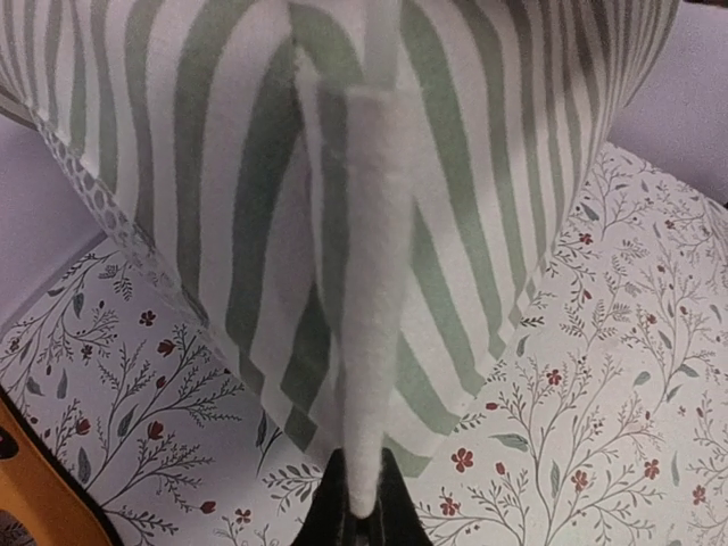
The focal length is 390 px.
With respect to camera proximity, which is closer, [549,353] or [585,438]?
[585,438]

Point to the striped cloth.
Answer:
(478, 149)

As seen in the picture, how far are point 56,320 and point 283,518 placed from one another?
0.300 metres

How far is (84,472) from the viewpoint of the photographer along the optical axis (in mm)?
227

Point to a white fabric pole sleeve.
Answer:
[371,284]

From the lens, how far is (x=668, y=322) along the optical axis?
1.019 ft

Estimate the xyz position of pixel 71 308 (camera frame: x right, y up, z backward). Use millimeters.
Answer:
(-299, -42, -323)

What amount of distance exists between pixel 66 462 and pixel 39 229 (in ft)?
0.841

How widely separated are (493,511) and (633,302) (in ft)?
0.827

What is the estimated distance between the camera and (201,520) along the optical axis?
217 mm

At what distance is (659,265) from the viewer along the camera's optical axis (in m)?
0.357

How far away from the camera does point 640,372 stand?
280mm

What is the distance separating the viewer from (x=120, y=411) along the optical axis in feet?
0.863

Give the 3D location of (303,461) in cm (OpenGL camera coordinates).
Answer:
(-4.1, -13.6, -24.9)

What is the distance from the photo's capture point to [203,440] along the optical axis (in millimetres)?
254

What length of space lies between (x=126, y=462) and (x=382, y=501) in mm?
271

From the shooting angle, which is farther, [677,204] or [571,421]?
[677,204]

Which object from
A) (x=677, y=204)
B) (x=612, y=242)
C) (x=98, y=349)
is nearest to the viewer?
(x=98, y=349)

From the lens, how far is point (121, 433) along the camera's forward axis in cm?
25.1
